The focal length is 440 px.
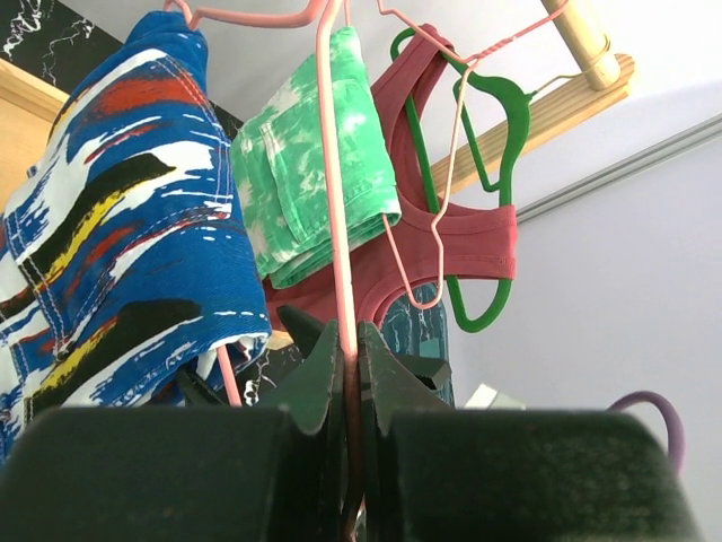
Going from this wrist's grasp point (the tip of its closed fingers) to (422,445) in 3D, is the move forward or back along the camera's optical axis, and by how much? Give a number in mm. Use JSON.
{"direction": "back", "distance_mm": 117}

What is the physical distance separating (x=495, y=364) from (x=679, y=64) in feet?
2.329

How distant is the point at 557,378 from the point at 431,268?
2.176 feet

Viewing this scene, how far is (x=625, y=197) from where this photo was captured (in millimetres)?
1007

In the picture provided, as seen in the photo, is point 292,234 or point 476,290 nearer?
point 292,234

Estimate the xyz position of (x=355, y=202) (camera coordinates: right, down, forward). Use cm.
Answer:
(-0.7, -7.3, 44.2)

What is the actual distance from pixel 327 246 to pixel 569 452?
455 millimetres

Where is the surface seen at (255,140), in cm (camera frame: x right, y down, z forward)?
(-12.8, -16.1, 52.4)

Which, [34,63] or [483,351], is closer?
[34,63]

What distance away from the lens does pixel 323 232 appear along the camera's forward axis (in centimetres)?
46.7

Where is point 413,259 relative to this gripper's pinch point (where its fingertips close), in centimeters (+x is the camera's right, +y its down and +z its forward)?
(5.6, -3.6, 32.4)

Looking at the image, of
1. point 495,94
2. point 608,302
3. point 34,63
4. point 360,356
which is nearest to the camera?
point 360,356

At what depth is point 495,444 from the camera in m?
0.032

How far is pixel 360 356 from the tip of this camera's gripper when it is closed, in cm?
3.9

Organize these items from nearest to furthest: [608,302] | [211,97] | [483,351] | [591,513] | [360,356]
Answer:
[591,513], [360,356], [211,97], [608,302], [483,351]

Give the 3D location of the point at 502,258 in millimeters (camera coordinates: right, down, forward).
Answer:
(131, -16, 412)

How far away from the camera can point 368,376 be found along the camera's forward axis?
0.311 feet

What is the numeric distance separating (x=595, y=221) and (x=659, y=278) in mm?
194

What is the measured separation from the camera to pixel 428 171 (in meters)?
0.506

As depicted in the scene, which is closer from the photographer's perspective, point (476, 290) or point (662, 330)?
point (662, 330)

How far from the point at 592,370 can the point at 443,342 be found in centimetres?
34.4

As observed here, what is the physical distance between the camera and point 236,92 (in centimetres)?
80.9

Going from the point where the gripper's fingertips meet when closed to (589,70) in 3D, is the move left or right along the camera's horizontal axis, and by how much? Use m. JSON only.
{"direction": "right", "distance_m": 0.215}

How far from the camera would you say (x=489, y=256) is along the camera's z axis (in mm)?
419

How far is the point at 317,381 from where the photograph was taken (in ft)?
0.302

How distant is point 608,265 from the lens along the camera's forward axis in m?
0.977

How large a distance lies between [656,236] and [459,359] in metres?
0.520
